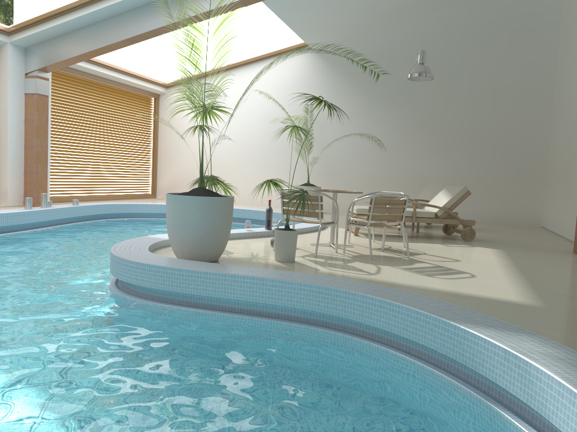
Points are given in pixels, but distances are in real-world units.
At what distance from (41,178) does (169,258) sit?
666 centimetres

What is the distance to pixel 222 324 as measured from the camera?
3.75 m

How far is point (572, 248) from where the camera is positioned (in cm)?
753

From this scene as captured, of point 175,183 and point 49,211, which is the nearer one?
point 49,211

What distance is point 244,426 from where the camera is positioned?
225 cm

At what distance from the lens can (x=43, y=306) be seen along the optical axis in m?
3.97

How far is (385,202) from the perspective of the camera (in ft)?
18.4

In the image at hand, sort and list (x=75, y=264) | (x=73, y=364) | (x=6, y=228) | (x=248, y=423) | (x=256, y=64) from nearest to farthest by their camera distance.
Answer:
(x=248, y=423), (x=73, y=364), (x=75, y=264), (x=6, y=228), (x=256, y=64)

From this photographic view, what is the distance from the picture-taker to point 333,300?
3.67m

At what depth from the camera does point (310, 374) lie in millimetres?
2885

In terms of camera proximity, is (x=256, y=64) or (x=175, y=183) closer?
(x=256, y=64)

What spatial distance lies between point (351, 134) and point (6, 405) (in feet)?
32.7

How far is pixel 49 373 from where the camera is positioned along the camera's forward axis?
271cm

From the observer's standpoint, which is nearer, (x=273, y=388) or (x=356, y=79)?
(x=273, y=388)

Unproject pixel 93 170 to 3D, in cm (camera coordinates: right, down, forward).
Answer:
(-483, -112, 1239)

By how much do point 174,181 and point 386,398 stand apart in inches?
494

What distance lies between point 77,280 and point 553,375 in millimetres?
4235

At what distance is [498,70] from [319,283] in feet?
32.3

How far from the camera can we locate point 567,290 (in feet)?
14.4

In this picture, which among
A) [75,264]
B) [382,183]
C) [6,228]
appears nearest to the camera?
[75,264]

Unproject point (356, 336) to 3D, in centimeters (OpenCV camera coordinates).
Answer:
(49, 87, 359)

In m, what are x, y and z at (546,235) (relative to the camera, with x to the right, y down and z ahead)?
(4.90, 0.37, 9.50)

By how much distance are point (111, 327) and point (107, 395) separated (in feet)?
3.67
